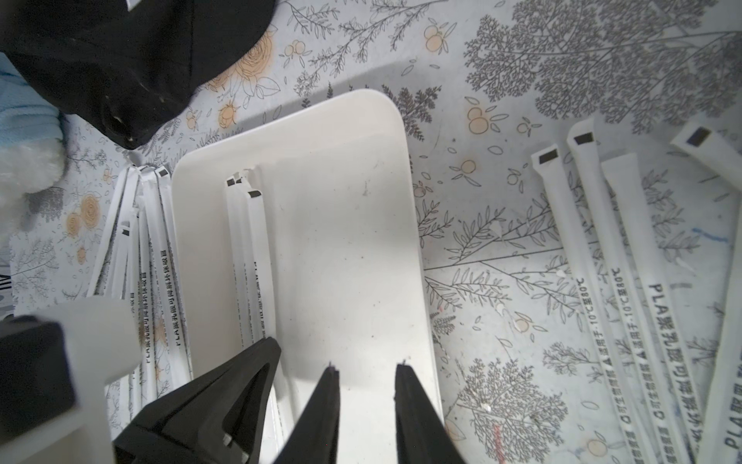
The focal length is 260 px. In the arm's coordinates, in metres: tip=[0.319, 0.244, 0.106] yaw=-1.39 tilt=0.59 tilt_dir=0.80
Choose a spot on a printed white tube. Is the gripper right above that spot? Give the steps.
Printed white tube: at (547, 161)
Spot straight below the gripper: (415, 313)
Offset right in the image ≈ 0.076 m
Offset up in the image ≈ 0.090 m
Image right, in the arm's axes = (cos(yaw), sin(yaw)) = (cos(-1.39), sin(-1.39)) = (0.180, -0.984)
Image up, in the arm's axes = (-sin(yaw), cos(yaw)) = (0.984, 0.180)
Move = offset right × image right + offset up × image up = 0.076 × (0.180, -0.984) + 0.090 × (0.984, 0.180) = (0.102, -0.059) m
Target = tip + move = (0.319, 0.244) + (0.102, -0.059) = (0.421, 0.185) m
Length of the move = √(0.102² + (-0.059)²) = 0.118 m
Lined up (within 0.02 m)? 0.118 ≥ 0.02, so no
